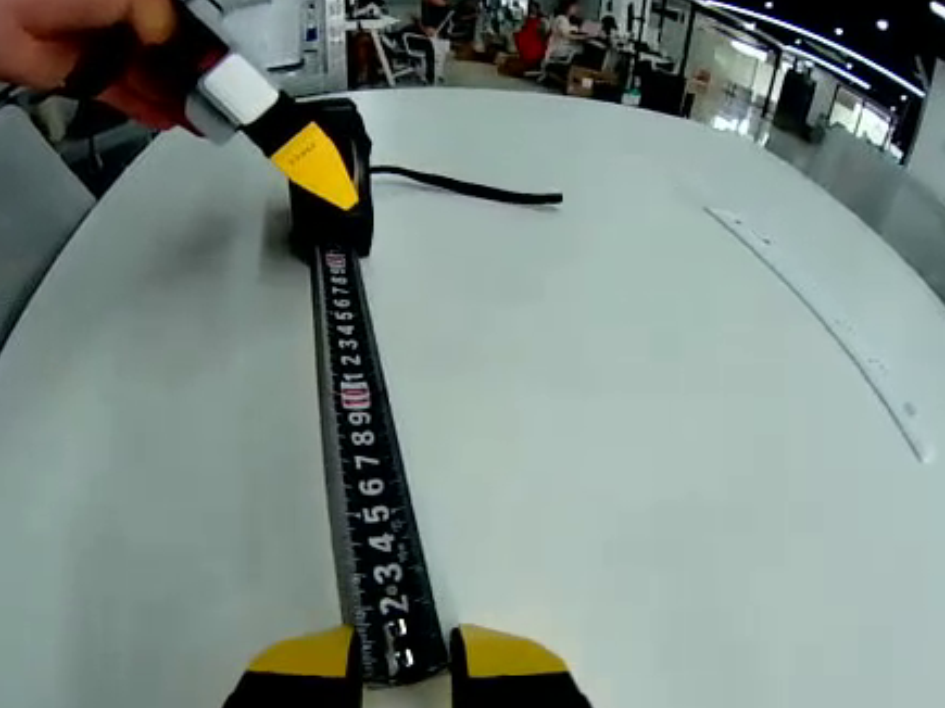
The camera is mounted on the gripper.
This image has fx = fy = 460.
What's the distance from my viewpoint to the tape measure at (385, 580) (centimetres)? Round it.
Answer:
12 centimetres
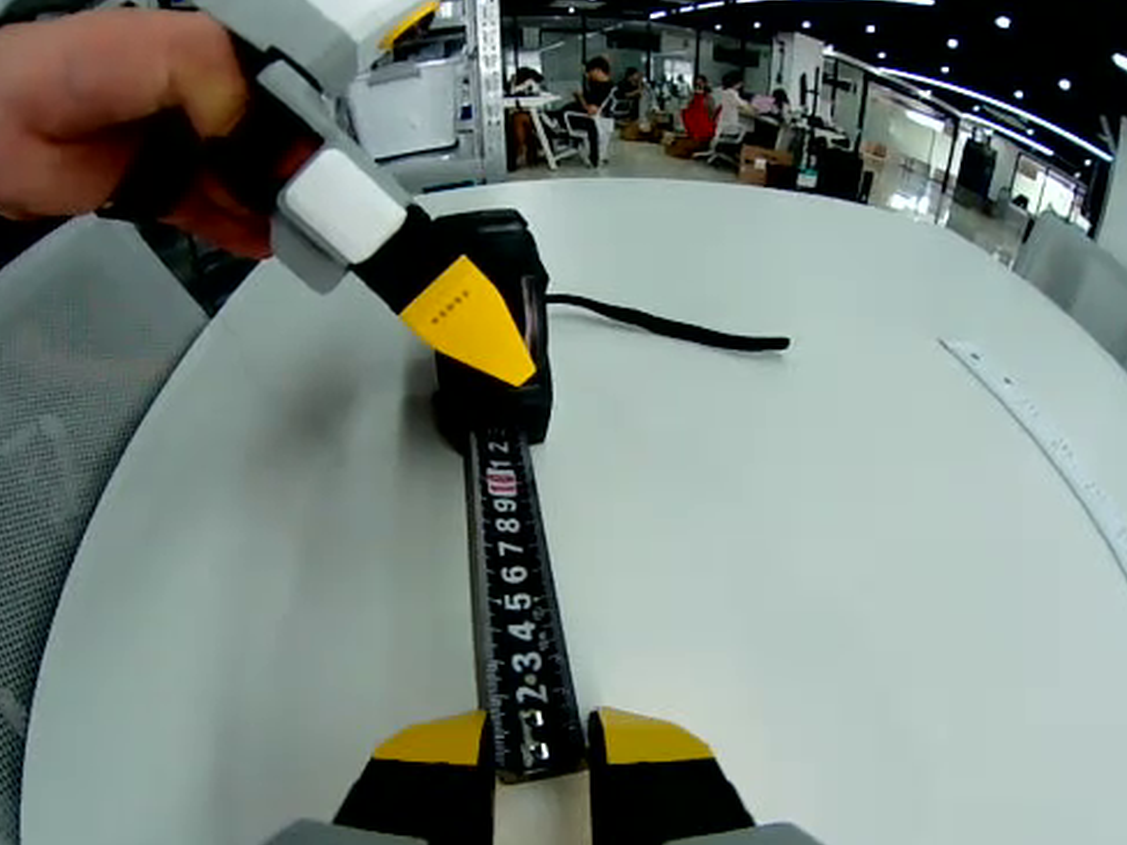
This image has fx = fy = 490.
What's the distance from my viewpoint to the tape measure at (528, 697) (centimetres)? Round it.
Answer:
11 centimetres
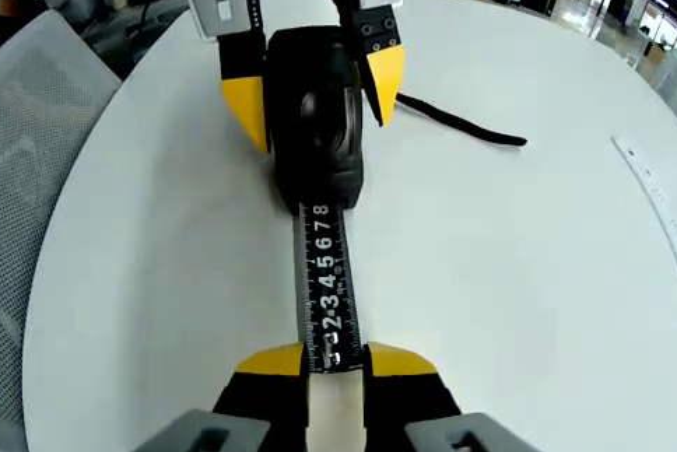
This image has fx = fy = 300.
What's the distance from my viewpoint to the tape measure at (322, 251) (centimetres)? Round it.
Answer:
14 centimetres
